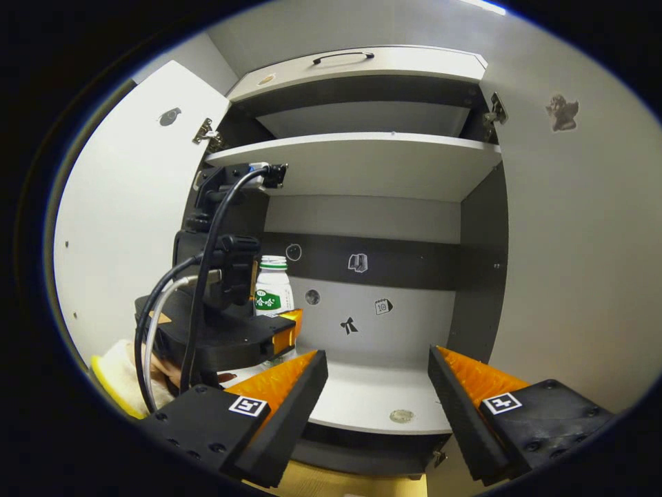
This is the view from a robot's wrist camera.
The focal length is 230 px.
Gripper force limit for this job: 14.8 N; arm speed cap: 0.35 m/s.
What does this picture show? A wide-angle camera view of an open cabinet with white shelves and dark sides, with a robot gripper's orange and black fingers in the foreground and another dark device reaching in on the left.
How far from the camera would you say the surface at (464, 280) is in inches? 14.0
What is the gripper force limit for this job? 14.8 N
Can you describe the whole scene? An open cabinet with white shelves and dark inner sides fills the middle of a round fisheye view, with its doors swung out to the left and right. Small grey stickers decorate the back panel and doors, and a white bottle with a green label stands at the left, partly hidden by a black device with cables. Two black and orange gripper fingers carrying square markers reach in from the bottom.
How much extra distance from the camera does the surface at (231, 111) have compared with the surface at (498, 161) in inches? 4.8
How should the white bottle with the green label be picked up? Grip it gently around its body, keeping it upright.
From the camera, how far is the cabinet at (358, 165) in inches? 13.2
